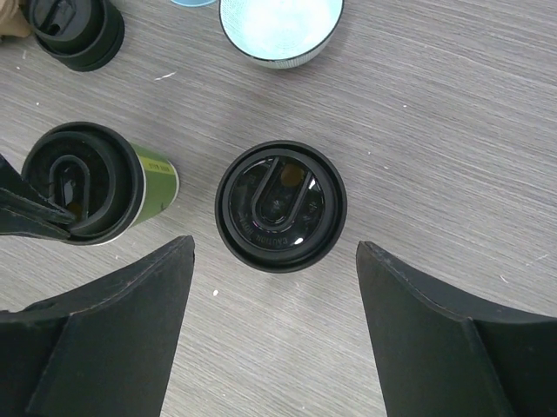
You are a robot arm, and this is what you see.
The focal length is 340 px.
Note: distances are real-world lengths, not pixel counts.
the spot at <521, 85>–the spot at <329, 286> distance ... 10 inches
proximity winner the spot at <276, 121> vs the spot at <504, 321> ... the spot at <504, 321>
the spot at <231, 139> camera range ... 14 inches
